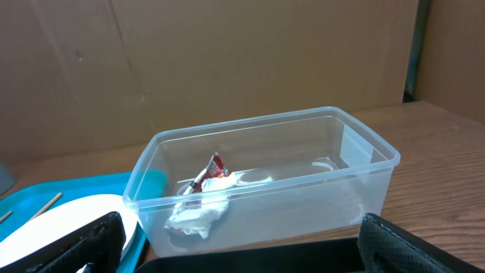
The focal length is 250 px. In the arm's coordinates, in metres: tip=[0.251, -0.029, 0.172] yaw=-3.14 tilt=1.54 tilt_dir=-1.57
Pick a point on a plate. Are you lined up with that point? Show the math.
Plate: pixel (63, 219)
Spot straight below the gripper: below the picture
Offset right in the picture: about -0.294 m
Offset up in the picture: about 0.202 m
Picture right, in the arm's axes = (cos(yaw), sin(yaw)) = (cos(-3.14), sin(-3.14)) = (-1.000, -0.002)
Picture up, in the arm's axes = (-sin(yaw), cos(yaw)) = (0.002, -1.000)
Move = offset right * picture right + offset up * picture up = -0.294 * (-1.000, -0.002) + 0.202 * (0.002, -1.000) = (0.294, -0.201) m
Goal = tip + move = (0.251, -0.029) + (0.294, -0.201) = (0.545, -0.230) m
Length of the move = sqrt(0.294^2 + (-0.201)^2) = 0.356 m
Lined up (within 0.02 m)? 0.356 >= 0.02, so no
